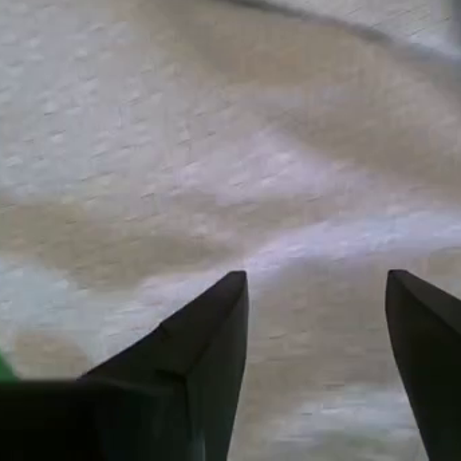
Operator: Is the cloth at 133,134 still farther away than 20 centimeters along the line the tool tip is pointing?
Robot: no
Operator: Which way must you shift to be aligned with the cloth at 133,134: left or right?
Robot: left
